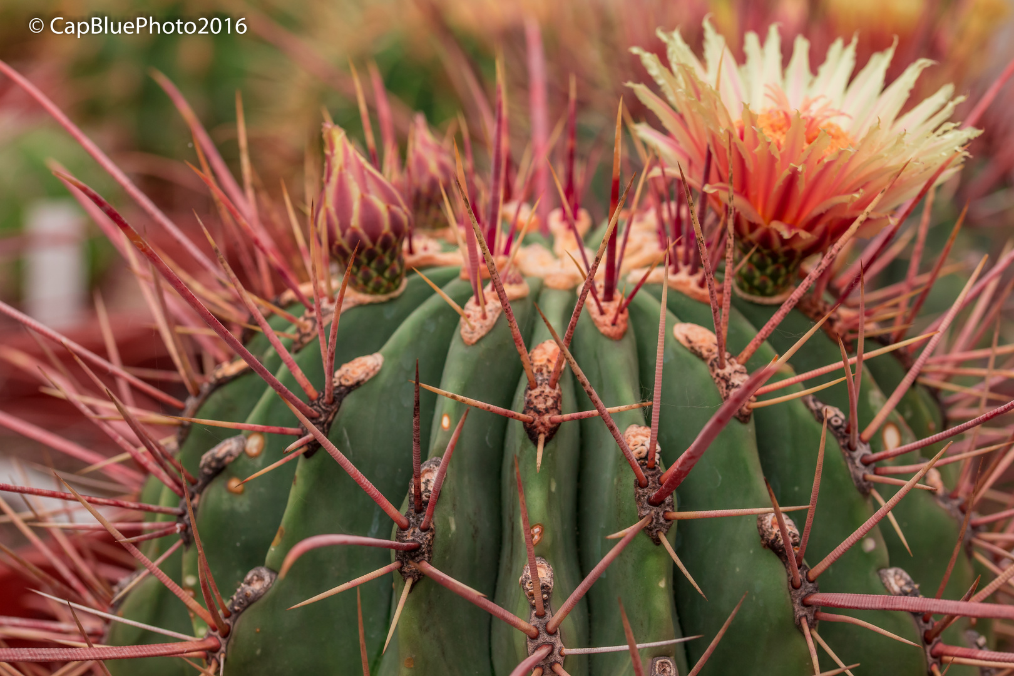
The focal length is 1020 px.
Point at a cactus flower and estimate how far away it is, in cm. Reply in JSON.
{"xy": [797, 143], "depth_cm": 16.8}
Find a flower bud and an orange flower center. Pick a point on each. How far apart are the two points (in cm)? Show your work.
Flower bud: pixel (361, 216), depth ≈ 18.7 cm
Orange flower center: pixel (811, 129), depth ≈ 18.1 cm
Gap in the image plane ≈ 8.2 cm
Depth gap = 18.7 − 18.1 = 0.6 cm
Distance = √(gap in the image plane² + depth gap²) = √(8.2² + 0.6²) = 8.2 cm
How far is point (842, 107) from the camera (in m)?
0.191
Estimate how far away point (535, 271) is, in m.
0.204
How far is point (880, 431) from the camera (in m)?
0.192
